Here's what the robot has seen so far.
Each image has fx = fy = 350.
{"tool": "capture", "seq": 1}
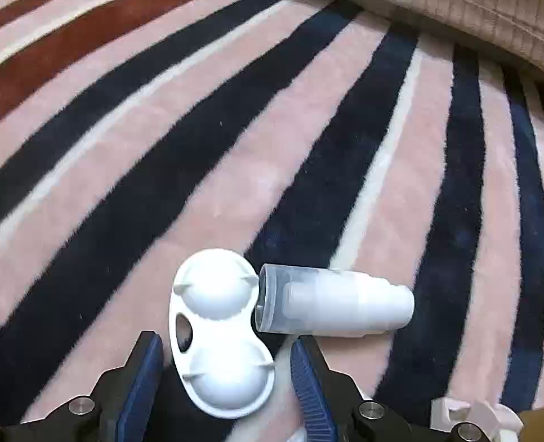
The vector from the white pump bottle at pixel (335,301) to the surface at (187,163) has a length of 9 cm.
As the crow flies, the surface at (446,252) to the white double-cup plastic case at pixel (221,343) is 12 cm.
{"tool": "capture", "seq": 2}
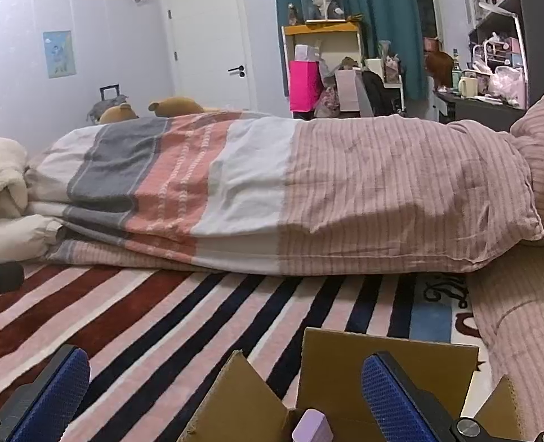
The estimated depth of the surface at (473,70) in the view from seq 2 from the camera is 128 cm.
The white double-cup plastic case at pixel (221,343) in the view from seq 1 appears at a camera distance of 11 cm.
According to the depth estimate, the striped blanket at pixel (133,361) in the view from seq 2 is 42 cm from the camera.
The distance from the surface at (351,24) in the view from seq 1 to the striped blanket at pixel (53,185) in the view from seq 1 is 29 cm.
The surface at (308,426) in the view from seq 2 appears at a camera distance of 22 cm.
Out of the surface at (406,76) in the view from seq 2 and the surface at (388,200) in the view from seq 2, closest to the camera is the surface at (388,200) in the view from seq 2.
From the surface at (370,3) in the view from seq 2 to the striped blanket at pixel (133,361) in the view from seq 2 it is 292 cm.
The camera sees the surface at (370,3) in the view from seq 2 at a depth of 233 cm.
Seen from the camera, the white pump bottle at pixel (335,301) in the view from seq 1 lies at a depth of 12 cm.
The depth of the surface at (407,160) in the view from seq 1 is 19 cm.
